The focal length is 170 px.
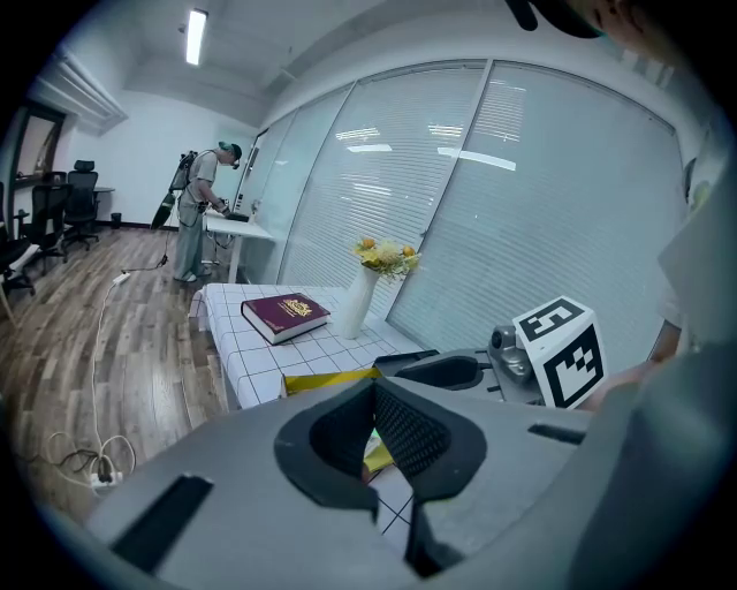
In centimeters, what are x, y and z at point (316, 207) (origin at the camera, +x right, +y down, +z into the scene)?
(-39.1, -62.3, 115.0)

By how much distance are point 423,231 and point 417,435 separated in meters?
0.75

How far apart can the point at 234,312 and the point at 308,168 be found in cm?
138.2

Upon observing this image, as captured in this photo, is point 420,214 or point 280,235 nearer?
point 420,214

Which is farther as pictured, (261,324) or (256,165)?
(256,165)

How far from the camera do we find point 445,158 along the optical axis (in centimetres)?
63.3

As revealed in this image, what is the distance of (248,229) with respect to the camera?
4.708 feet

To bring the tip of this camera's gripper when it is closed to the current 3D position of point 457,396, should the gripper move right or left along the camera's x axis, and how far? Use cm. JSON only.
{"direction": "right", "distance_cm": 3.5}

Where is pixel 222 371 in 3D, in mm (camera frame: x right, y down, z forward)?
(-660, 347, 604)

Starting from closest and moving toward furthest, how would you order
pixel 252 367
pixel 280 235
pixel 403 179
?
pixel 252 367, pixel 403 179, pixel 280 235

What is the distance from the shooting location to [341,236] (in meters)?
1.00

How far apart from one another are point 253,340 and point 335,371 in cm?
21.4

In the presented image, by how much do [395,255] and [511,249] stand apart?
0.45 meters

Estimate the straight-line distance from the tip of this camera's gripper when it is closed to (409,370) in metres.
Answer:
0.10

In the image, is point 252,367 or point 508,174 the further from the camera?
point 508,174

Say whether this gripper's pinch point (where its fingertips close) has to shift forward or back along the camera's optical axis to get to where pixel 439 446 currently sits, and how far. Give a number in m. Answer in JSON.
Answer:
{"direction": "back", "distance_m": 0.059}

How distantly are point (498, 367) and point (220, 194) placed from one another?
457.3 centimetres

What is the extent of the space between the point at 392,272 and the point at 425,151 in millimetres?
696

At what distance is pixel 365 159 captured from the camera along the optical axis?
0.89m

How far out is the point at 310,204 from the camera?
1.20 m

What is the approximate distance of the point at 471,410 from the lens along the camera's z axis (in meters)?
0.06

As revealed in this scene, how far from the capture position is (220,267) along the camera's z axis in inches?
77.73

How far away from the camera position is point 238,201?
2891mm

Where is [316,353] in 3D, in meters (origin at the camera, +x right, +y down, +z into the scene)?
(-0.142, 0.154, 0.431)

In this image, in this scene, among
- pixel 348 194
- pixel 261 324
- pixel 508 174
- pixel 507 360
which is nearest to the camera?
pixel 507 360

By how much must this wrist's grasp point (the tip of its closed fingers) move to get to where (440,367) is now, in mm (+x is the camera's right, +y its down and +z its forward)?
(72, 30, 73)

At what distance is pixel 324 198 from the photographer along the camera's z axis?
3.615 ft
